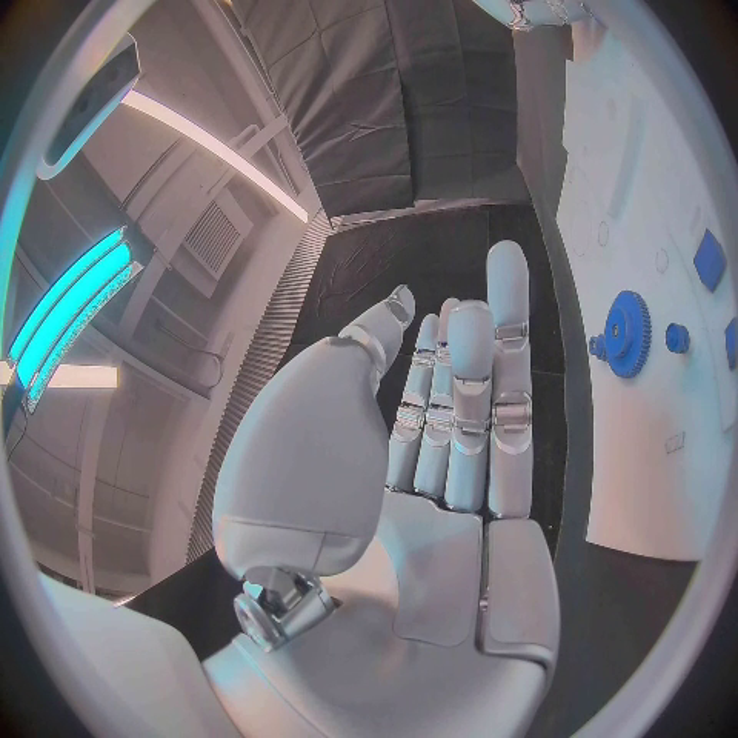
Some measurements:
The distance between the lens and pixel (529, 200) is 32 inches.
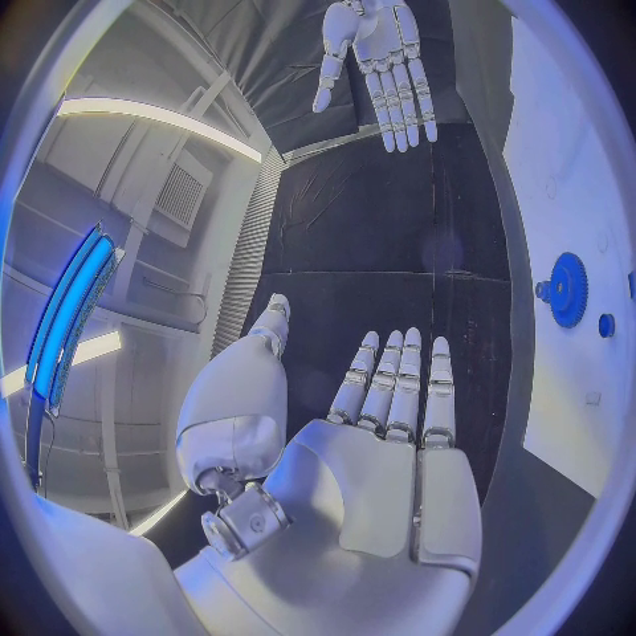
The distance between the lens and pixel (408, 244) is 29 inches.
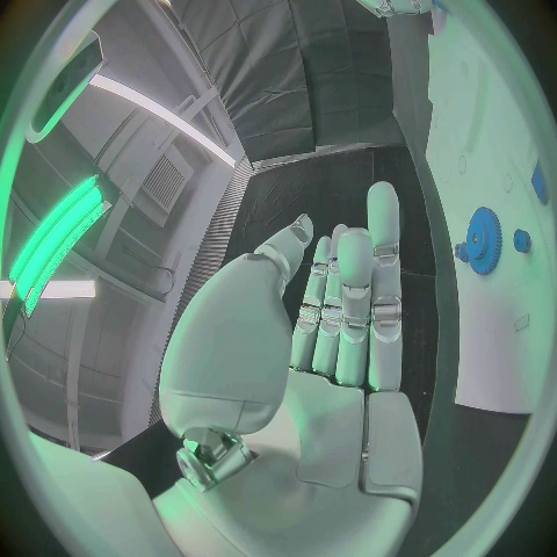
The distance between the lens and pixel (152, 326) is 48 inches.
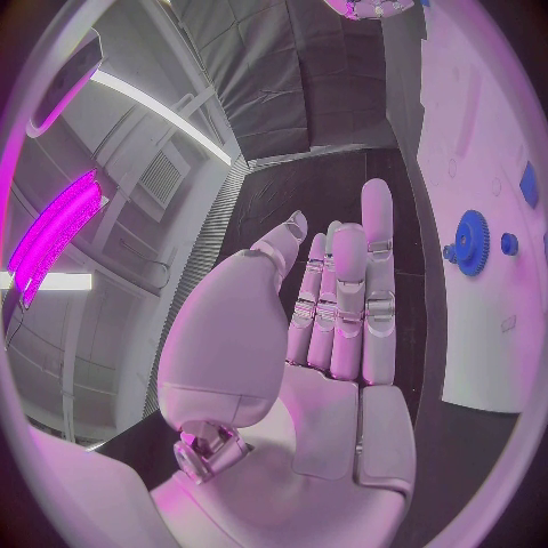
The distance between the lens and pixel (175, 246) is 56 inches.
